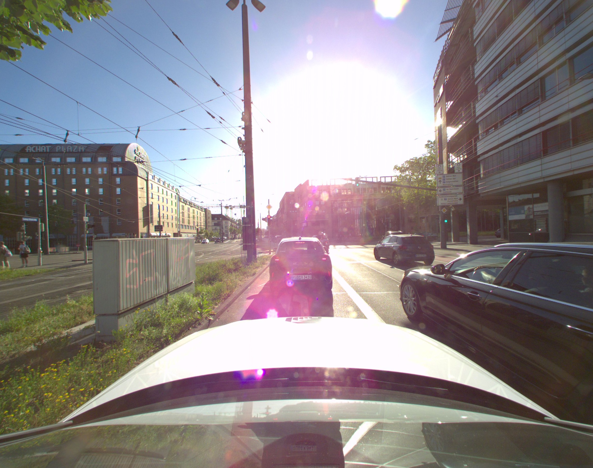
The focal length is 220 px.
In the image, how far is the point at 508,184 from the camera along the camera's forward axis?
52.0 feet

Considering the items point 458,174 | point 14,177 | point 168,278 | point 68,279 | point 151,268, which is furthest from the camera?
point 14,177

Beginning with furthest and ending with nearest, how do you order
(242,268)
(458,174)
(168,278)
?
(458,174)
(242,268)
(168,278)

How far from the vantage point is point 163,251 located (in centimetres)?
427

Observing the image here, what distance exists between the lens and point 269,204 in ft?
61.0

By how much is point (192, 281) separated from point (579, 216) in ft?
68.5

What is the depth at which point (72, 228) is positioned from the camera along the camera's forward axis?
47.2 meters

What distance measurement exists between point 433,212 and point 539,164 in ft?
147

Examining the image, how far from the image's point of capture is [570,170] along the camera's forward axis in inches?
476

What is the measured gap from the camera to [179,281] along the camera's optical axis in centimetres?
486

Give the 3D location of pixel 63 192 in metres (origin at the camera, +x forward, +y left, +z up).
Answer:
(58.81, 63.00, 10.64)

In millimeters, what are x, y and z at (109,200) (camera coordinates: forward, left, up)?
(59290, 51138, 8462)

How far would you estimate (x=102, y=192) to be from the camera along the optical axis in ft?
194

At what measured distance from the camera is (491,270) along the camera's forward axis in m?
2.81

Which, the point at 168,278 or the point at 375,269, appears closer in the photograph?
the point at 168,278

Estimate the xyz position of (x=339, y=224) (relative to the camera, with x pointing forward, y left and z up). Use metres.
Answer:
(66.78, -11.71, 2.56)

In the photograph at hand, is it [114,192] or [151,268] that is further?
[114,192]

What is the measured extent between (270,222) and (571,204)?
19525 mm

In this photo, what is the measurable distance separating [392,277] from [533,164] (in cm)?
1435

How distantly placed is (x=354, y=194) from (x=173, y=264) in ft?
247

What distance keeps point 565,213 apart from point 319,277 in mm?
17638

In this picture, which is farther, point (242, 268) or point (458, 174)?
point (458, 174)

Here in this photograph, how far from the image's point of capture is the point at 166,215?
78782mm
